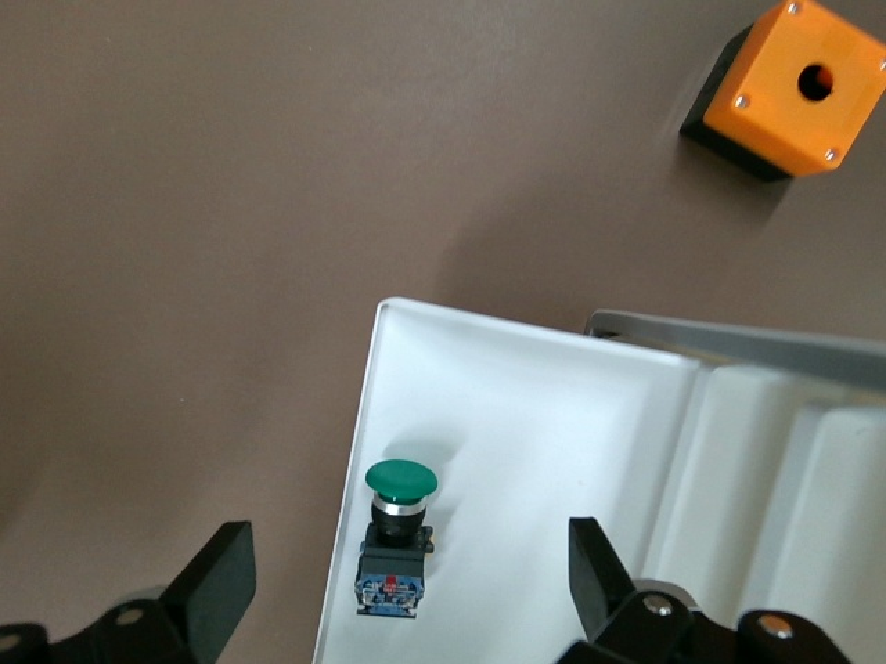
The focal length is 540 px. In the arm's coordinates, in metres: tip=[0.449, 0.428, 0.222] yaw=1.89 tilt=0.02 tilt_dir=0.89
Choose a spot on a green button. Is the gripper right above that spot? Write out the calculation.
Green button: at (402, 480)
Going straight down, the gripper lands at: (421, 409)
Error right in the picture ≈ -0.010 m
Error up in the picture ≈ -0.031 m
Picture right, in the arm's axes = (cos(yaw), sin(yaw)) = (cos(1.89), sin(1.89)) = (-0.314, 0.949)
Picture up, in the arm's axes = (-sin(yaw), cos(yaw)) = (-0.949, -0.314)
Move = error right × picture right + error up × picture up = -0.010 × (-0.314, 0.949) + (-0.031) × (-0.949, -0.314) = (0.033, 0.000) m
Target = tip + move = (0.449, 0.428) + (0.033, 0.000) = (0.482, 0.428) m
Distance to move = √(0.033² + 0.000²) = 0.033 m
Lined up (within 0.02 m)? 0.033 ≥ 0.02, so no
